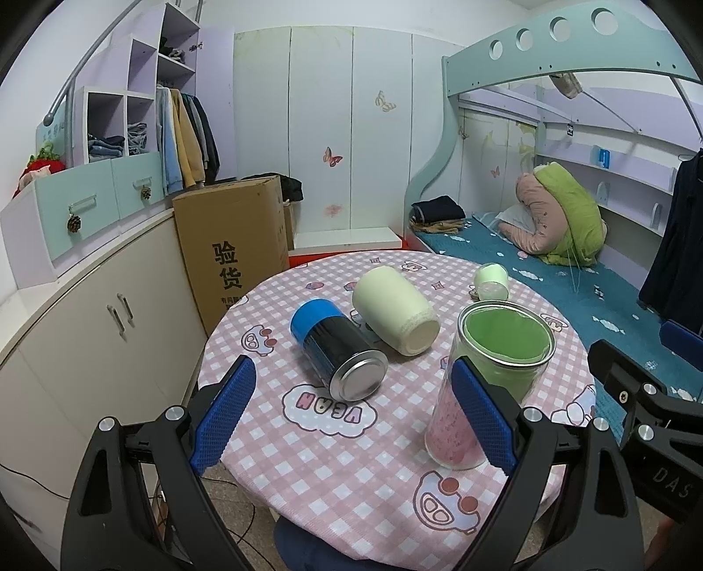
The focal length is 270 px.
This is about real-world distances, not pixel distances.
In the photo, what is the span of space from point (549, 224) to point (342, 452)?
1554 mm

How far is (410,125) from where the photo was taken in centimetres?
153.3

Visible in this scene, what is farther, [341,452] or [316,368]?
[316,368]

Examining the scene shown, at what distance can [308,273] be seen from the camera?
527mm

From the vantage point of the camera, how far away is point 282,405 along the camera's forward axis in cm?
25.5

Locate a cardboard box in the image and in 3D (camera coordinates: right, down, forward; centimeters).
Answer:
[233,246], at (-49.4, -16.6, 105.7)

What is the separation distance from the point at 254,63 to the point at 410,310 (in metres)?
1.823

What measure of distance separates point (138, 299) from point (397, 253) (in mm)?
846

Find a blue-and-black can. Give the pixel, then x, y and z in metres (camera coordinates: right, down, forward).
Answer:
[336,349], at (-0.013, 0.059, 0.246)

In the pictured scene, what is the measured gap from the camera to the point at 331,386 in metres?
0.234

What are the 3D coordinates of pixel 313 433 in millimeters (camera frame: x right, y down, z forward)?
(-35, 138, 226)

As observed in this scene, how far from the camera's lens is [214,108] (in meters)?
1.244

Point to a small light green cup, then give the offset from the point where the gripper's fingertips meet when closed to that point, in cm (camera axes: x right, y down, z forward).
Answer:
[491,281], offset (21.8, -4.2, 25.4)

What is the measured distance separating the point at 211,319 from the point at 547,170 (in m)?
2.099

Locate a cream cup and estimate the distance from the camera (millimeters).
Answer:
(396, 316), 295 millimeters

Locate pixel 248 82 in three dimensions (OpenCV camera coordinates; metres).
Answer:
(-0.644, -1.281, 1.259)

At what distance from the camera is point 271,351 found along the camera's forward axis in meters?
0.331

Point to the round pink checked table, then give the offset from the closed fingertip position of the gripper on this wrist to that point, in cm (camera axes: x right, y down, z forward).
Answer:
(334, 448), offset (-1.5, 11.1, 8.1)

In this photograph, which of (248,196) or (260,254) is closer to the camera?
(248,196)

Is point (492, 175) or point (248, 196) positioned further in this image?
point (492, 175)

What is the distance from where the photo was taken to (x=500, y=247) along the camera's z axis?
4.643 feet

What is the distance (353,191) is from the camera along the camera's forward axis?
1.718m
